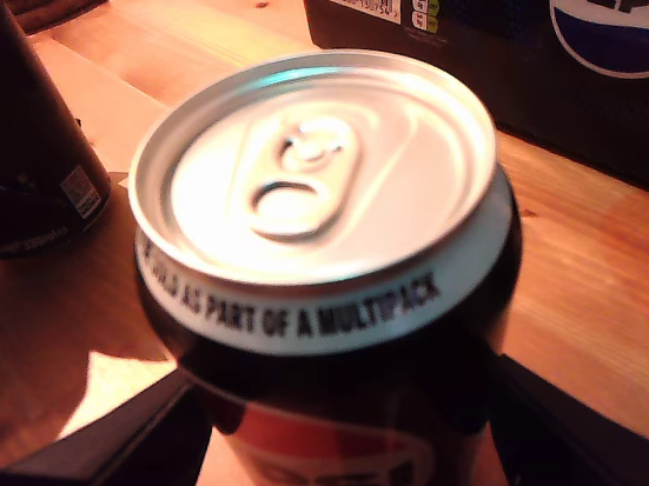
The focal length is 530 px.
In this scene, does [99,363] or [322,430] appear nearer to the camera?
[322,430]

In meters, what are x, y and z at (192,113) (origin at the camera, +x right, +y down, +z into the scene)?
(-0.022, -0.021, 0.089)

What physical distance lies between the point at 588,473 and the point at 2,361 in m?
0.207

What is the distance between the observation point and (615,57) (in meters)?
0.193

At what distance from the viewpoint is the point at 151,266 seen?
0.073 meters

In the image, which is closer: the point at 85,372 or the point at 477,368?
the point at 477,368

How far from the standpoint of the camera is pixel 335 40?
1.002 ft

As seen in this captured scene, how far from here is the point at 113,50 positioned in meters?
0.377

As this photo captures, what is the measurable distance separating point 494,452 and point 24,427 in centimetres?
15.7

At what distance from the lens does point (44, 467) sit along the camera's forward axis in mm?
79

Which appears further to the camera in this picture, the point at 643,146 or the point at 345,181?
the point at 643,146

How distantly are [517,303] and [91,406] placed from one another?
0.154 meters

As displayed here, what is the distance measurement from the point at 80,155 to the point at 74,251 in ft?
0.139

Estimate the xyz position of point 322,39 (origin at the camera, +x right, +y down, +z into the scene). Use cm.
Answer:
(-0.1, -11.8, 31.3)

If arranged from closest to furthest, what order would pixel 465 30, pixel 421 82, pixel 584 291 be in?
pixel 421 82
pixel 584 291
pixel 465 30

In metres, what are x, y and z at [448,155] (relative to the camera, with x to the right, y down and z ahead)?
(0.017, -0.012, 0.075)

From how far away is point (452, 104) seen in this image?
3.27 inches

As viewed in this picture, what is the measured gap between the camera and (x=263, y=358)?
6.6cm

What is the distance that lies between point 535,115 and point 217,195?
196 mm

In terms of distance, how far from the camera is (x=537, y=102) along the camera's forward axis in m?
0.229

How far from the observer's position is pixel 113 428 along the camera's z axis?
91mm

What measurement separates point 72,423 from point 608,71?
230mm

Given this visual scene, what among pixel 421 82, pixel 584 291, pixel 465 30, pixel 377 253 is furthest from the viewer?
pixel 465 30
